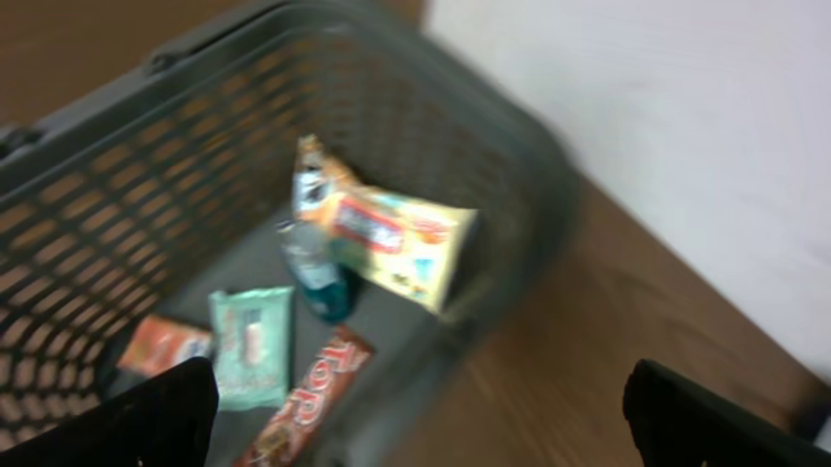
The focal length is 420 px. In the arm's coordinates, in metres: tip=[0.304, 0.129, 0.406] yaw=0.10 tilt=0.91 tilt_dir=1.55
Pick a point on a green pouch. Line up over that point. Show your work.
Green pouch: at (251, 344)
Where the gripper would land: (375, 413)
Gap right in the image ≈ -0.118 m
Gap up in the image ≈ 0.073 m
Image right, in the arm's axes = (cos(yaw), sin(yaw)) = (cos(0.10), sin(0.10)) = (0.995, 0.100)
Image up, in the arm's axes = (-sin(yaw), cos(yaw)) = (-0.100, 0.995)
Move = gap right × image right + gap up × image up = -0.118 × (0.995, 0.100) + 0.073 × (-0.100, 0.995) = (-0.125, 0.061) m
Goal = tip + move = (0.304, 0.129) + (-0.125, 0.061) = (0.179, 0.190) m
Length of the move = √((-0.125)² + 0.061²) = 0.139 m
Lined up already (within 0.02 m)? 0.139 ≥ 0.02, so no
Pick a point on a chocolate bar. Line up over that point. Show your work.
Chocolate bar: at (309, 397)
Where the gripper would land: (375, 413)
Gap right in the image ≈ -0.054 m
Gap up in the image ≈ 0.024 m
Image right, in the arm's axes = (cos(yaw), sin(yaw)) = (cos(0.10), sin(0.10)) = (0.995, 0.100)
Image up, in the arm's axes = (-sin(yaw), cos(yaw)) = (-0.100, 0.995)
Move = gap right × image right + gap up × image up = -0.054 × (0.995, 0.100) + 0.024 × (-0.100, 0.995) = (-0.056, 0.018) m
Goal = tip + move = (0.304, 0.129) + (-0.056, 0.018) = (0.248, 0.147) m
Length of the move = √((-0.056)² + 0.018²) = 0.059 m
Lined up already (within 0.02 m)? 0.059 ≥ 0.02, so no
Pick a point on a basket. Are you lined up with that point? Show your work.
Basket: at (105, 234)
Where the gripper would land: (375, 413)
Gap right in the image ≈ -0.223 m
Gap up in the image ≈ 0.137 m
Image right, in the arm's axes = (cos(yaw), sin(yaw)) = (cos(0.10), sin(0.10)) = (0.995, 0.100)
Image up, in the arm's axes = (-sin(yaw), cos(yaw)) = (-0.100, 0.995)
Move = gap right × image right + gap up × image up = -0.223 × (0.995, 0.100) + 0.137 × (-0.100, 0.995) = (-0.236, 0.114) m
Goal = tip + move = (0.304, 0.129) + (-0.236, 0.114) = (0.068, 0.243) m
Length of the move = √((-0.236)² + 0.114²) = 0.262 m
Lined up (within 0.02 m)? 0.262 ≥ 0.02, so no
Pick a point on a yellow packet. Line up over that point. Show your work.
Yellow packet: at (395, 247)
Where the gripper would land: (375, 413)
Gap right in the image ≈ 0.025 m
Gap up in the image ≈ 0.175 m
Image right, in the arm's axes = (cos(yaw), sin(yaw)) = (cos(0.10), sin(0.10)) = (0.995, 0.100)
Image up, in the arm's axes = (-sin(yaw), cos(yaw)) = (-0.100, 0.995)
Move = gap right × image right + gap up × image up = 0.025 × (0.995, 0.100) + 0.175 × (-0.100, 0.995) = (0.007, 0.177) m
Goal = tip + move = (0.304, 0.129) + (0.007, 0.177) = (0.311, 0.306) m
Length of the move = √(0.007² + 0.177²) = 0.177 m
Lined up already (within 0.02 m)? 0.177 ≥ 0.02, so no
